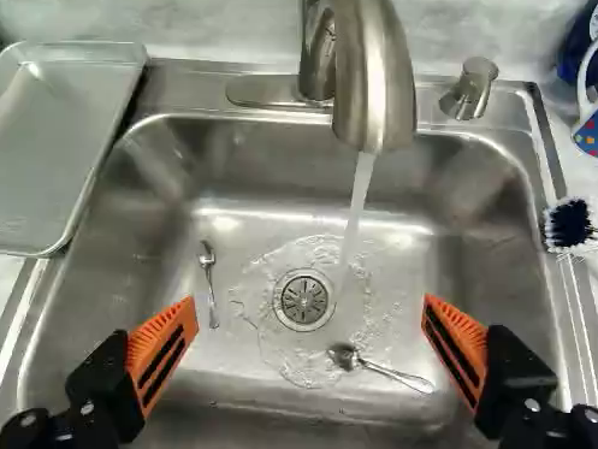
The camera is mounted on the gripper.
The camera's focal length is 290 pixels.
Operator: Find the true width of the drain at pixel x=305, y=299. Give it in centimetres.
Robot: 10.2 centimetres
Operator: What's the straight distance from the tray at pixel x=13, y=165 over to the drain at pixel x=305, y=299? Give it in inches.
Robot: 18.0 inches
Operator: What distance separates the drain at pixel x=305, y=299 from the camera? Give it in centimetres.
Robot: 51.7 centimetres
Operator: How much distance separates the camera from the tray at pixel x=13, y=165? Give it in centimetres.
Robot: 36.7 centimetres
